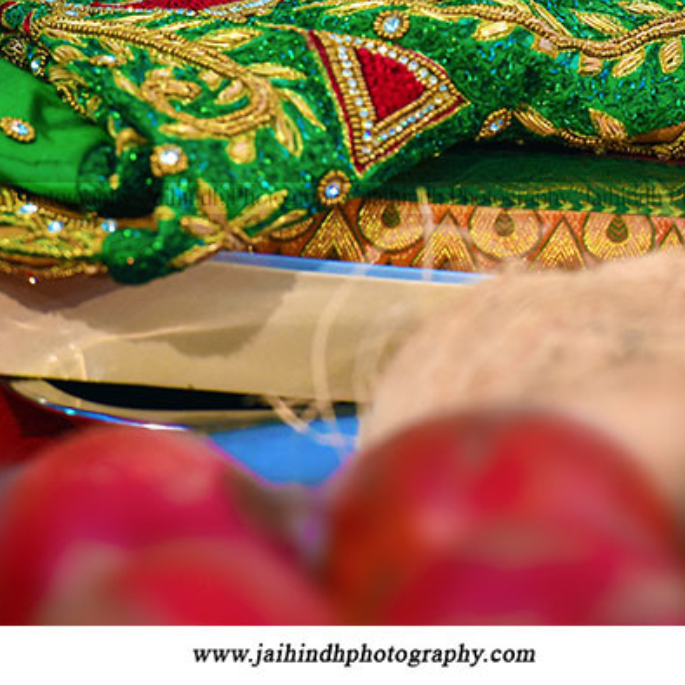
The blurred red fruit near (480,491) — how long is it?
(a) 6.8 cm
(b) 11.0 cm
(c) 2.6 cm
(d) 4.2 cm
Answer:
(a)
